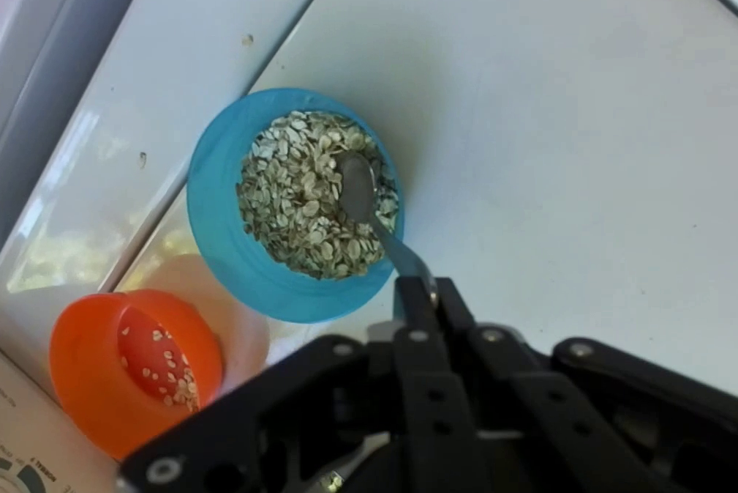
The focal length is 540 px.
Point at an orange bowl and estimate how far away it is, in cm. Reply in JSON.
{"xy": [101, 401], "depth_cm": 38.4}
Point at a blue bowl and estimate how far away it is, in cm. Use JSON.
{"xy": [298, 302], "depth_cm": 30.7}
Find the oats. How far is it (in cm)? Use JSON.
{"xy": [302, 210], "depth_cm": 29.4}
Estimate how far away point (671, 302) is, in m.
0.267
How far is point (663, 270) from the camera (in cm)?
26.5
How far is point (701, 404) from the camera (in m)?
0.102
